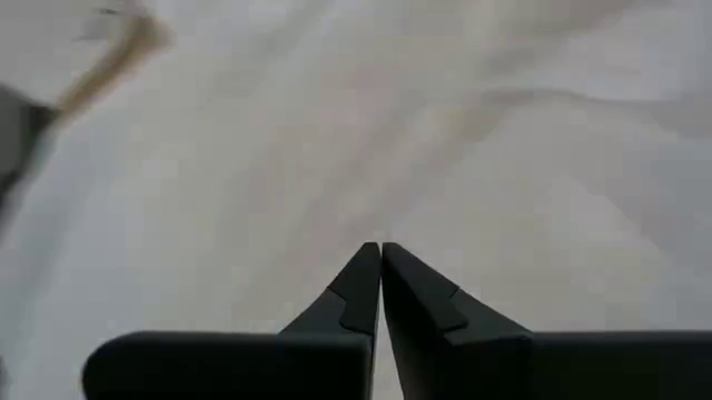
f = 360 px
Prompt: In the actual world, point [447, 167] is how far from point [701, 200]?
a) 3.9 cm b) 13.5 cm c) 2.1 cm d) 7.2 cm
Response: b) 13.5 cm

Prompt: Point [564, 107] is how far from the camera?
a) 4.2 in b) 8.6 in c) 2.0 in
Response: b) 8.6 in

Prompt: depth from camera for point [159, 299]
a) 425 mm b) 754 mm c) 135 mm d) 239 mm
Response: d) 239 mm

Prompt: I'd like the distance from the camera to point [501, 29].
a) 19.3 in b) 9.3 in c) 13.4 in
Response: b) 9.3 in

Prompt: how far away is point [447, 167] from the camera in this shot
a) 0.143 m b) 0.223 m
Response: b) 0.223 m

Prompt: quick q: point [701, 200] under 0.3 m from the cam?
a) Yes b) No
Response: a) Yes

